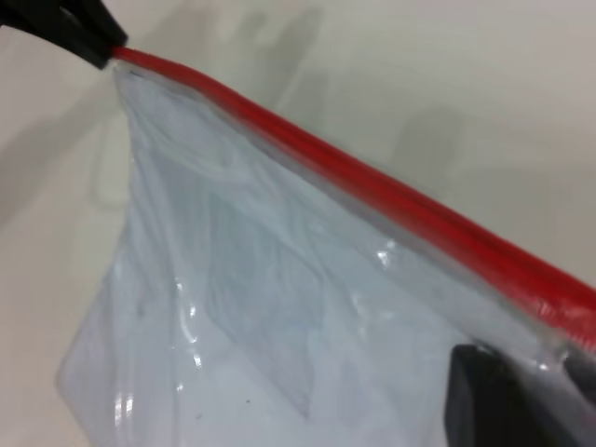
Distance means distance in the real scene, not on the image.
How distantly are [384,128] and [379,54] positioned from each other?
50 millimetres

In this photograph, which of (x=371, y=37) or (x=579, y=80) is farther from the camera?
(x=371, y=37)

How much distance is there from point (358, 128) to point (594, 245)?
0.131 metres

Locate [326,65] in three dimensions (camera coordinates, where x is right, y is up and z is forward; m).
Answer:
(0.020, 0.096, 0.335)

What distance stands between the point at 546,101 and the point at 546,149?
0.024 m

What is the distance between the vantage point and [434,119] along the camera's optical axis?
27.6 centimetres

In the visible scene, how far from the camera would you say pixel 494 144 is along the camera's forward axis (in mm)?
252

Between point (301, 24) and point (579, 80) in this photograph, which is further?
point (301, 24)

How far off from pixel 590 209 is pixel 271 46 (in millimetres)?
229

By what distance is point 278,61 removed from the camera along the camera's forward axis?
36.1 centimetres

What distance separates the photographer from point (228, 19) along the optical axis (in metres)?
0.414

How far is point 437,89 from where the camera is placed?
11.11 inches

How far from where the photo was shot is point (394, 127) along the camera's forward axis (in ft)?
0.944

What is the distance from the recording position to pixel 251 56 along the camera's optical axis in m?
0.380

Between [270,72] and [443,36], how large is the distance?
0.114m

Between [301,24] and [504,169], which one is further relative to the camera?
[301,24]

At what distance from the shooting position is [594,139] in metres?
0.229

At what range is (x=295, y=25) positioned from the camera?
1.205ft

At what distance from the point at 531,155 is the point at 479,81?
0.166 ft

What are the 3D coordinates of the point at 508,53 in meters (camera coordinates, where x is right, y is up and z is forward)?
(0.101, 0.082, 0.268)

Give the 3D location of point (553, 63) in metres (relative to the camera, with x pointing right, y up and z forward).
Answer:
(0.115, 0.073, 0.253)
